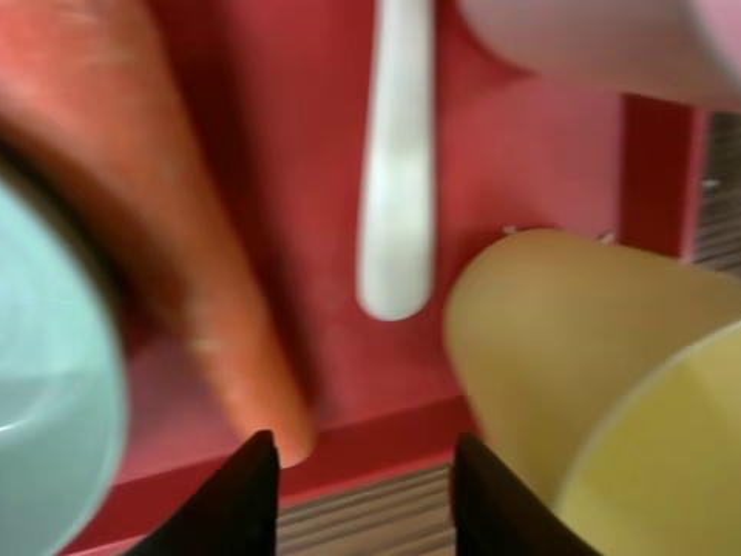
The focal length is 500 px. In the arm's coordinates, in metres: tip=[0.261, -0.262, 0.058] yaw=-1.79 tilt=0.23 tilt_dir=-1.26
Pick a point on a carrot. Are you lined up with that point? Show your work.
Carrot: at (54, 62)
Going straight down, the gripper lands at: (325, 321)
Offset right in the image ≈ -0.050 m
Offset up in the image ≈ 0.070 m
Image right, in the arm's axes = (cos(yaw), sin(yaw)) = (cos(-1.79), sin(-1.79)) = (-0.217, -0.976)
Image up, in the arm's axes = (-sin(yaw), cos(yaw)) = (0.976, -0.217)
Move = offset right × image right + offset up × image up = -0.050 × (-0.217, -0.976) + 0.070 × (0.976, -0.217) = (0.079, 0.034) m
New position = tip + move = (0.261, -0.262) + (0.079, 0.034) = (0.340, -0.228) m
Distance to move = √(0.079² + 0.034²) = 0.086 m
Lined up (within 0.02 m)? 0.086 ≥ 0.02, so no
